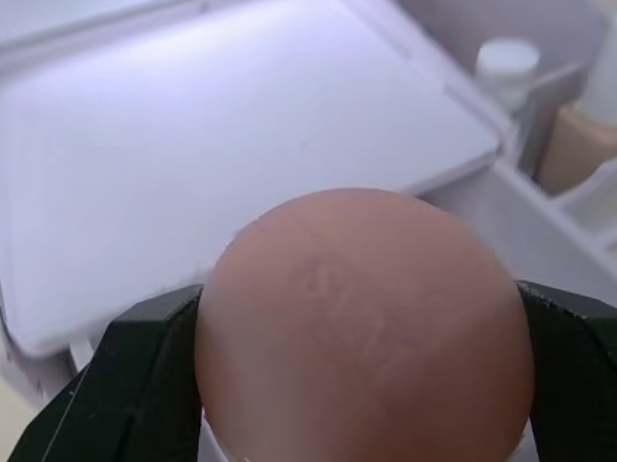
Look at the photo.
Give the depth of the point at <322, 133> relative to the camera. Approximately 0.189 meters.
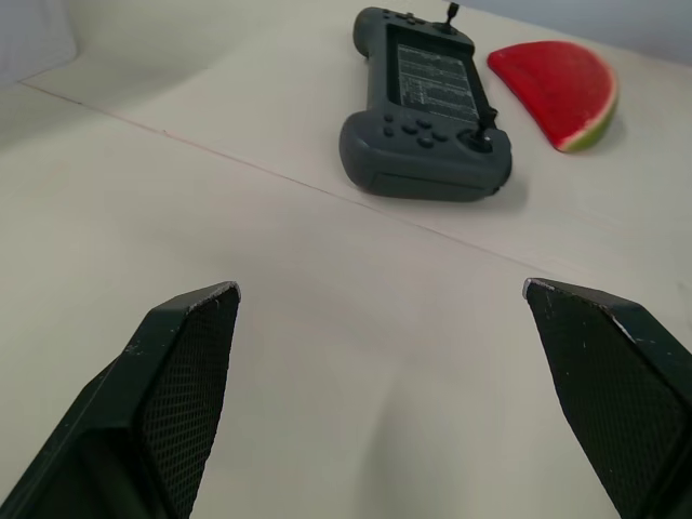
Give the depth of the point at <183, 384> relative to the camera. Approximately 0.067 meters.
